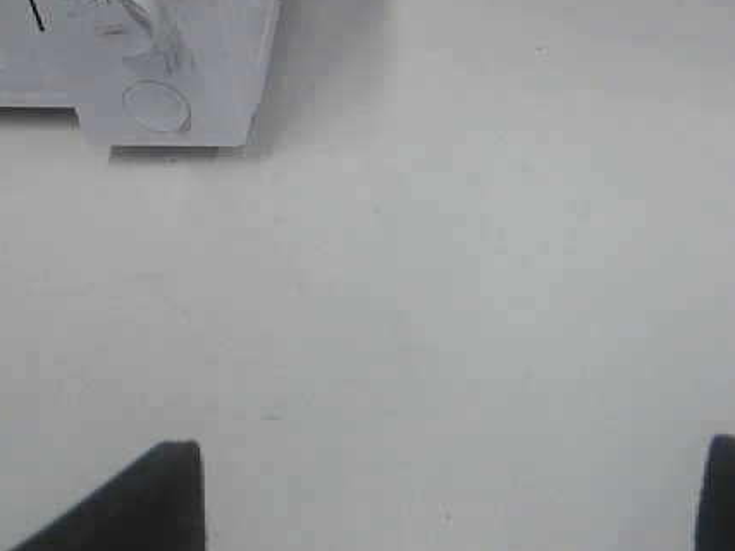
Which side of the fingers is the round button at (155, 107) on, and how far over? left: 160 millimeters
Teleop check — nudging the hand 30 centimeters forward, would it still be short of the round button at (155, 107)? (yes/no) yes
